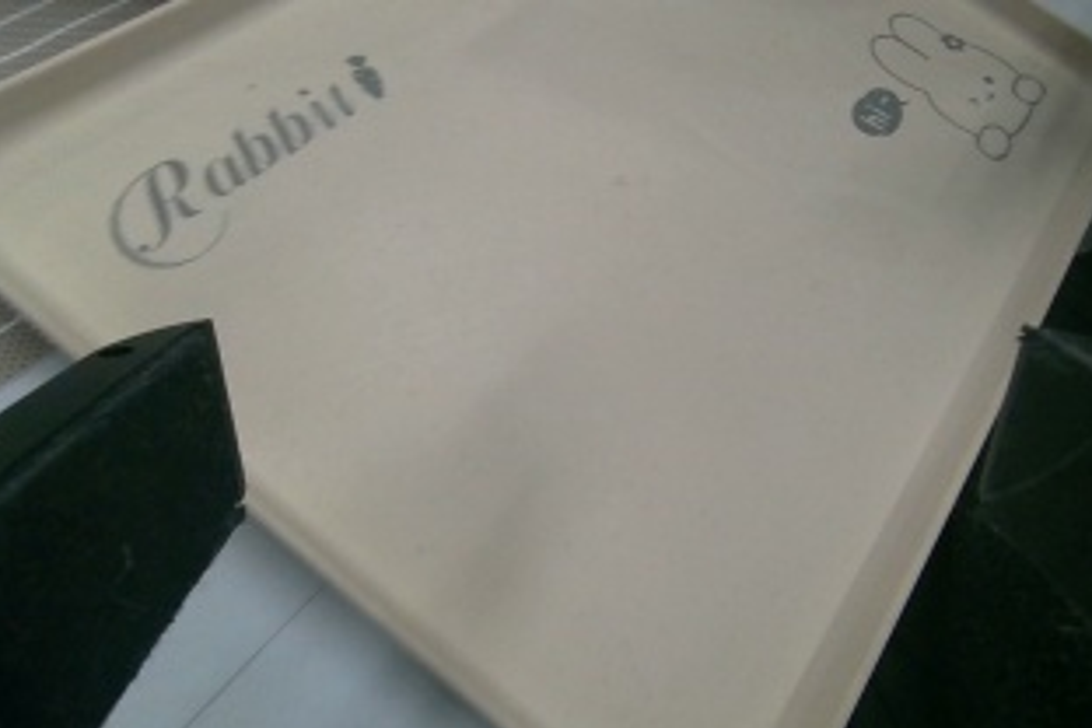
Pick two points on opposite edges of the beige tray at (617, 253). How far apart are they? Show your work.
Real span ≈ 27.5 cm
Edge pixels: (82, 52), (959, 482)
Span in pixels = √((959 − 82)² + (482 − 52)²) = 977 px
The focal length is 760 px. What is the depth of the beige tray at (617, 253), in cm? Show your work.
Depth = focal length × real span / span in pixels = 760 × 27.5 / 977 = 21.4 cm
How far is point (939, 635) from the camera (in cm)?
24.7
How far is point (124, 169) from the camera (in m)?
0.209
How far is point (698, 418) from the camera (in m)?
0.211
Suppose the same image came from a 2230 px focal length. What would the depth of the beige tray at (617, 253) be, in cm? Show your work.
Depth = focal length × real span / span in pixels = 2230 × 27.5 / 977 = 62.8 cm
